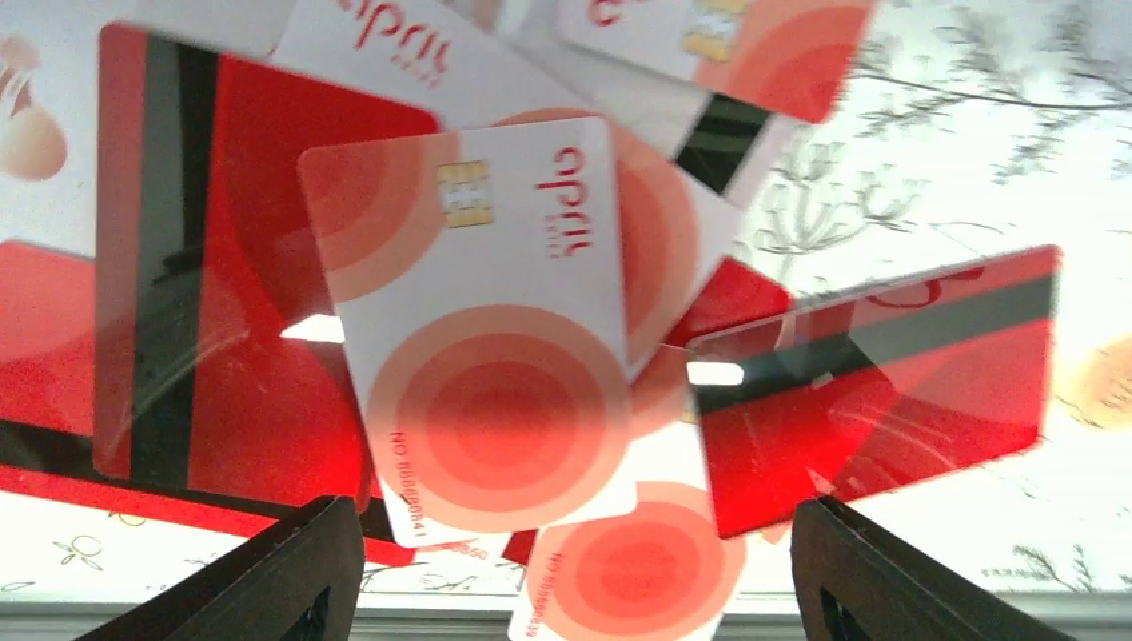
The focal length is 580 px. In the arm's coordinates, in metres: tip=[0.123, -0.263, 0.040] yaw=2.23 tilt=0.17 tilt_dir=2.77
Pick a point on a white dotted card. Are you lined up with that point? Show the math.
White dotted card: at (481, 346)
Going straight down, the gripper lands at: (558, 432)
Offset right in the picture ≈ -0.015 m
Offset up in the picture ≈ 0.020 m
Picture right, in the arm's axes = (cos(yaw), sin(yaw)) = (cos(2.23), sin(2.23)) = (-0.612, 0.790)
Picture up, in the arm's axes = (-sin(yaw), cos(yaw)) = (-0.790, -0.612)
Move = offset right * picture right + offset up * picture up = -0.015 * (-0.612, 0.790) + 0.020 * (-0.790, -0.612) = (-0.007, -0.024) m
Target = tip + move = (0.123, -0.263) + (-0.007, -0.024) = (0.116, -0.287) m
Length of the move = sqrt((-0.007)^2 + (-0.024)^2) = 0.025 m
Lined up (within 0.02 m)? 0.025 >= 0.02, so no
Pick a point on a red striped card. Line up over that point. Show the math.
Red striped card: at (869, 387)
Going straight down, the gripper lands at: (558, 432)
Offset right in the picture ≈ 0.071 m
Offset up in the picture ≈ 0.004 m
Picture right, in the arm's axes = (cos(yaw), sin(yaw)) = (cos(2.23), sin(2.23)) = (-0.612, 0.790)
Picture up, in the arm's axes = (-sin(yaw), cos(yaw)) = (-0.790, -0.612)
Move = offset right * picture right + offset up * picture up = 0.071 * (-0.612, 0.790) + 0.004 * (-0.790, -0.612) = (-0.047, 0.054) m
Target = tip + move = (0.123, -0.263) + (-0.047, 0.054) = (0.076, -0.209) m
Length of the move = sqrt((-0.047)^2 + 0.054^2) = 0.072 m
Lined up before moving (within 0.02 m)? 0.072 >= 0.02, so no
